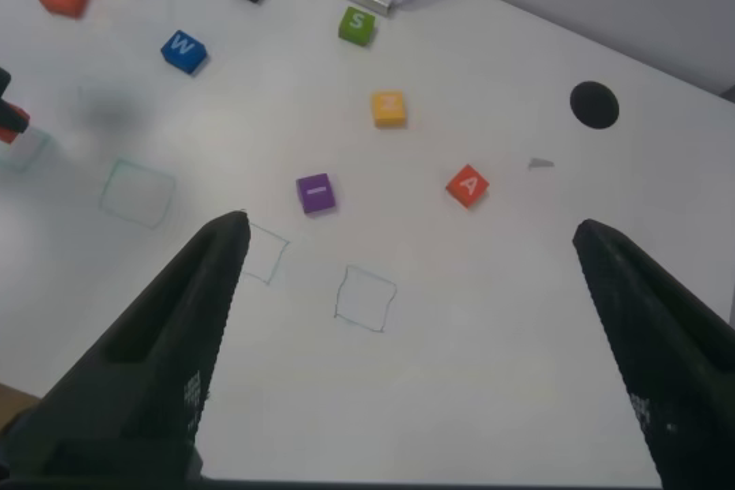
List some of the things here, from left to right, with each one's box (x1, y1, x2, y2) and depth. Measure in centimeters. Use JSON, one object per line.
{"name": "blue letter cube", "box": [161, 30, 207, 74], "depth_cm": 42.0}
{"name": "purple letter cube", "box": [297, 173, 335, 214], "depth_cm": 41.0}
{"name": "green letter cube", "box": [338, 7, 375, 46], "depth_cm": 45.3}
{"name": "yellow letter cube", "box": [372, 91, 406, 127], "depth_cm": 43.8}

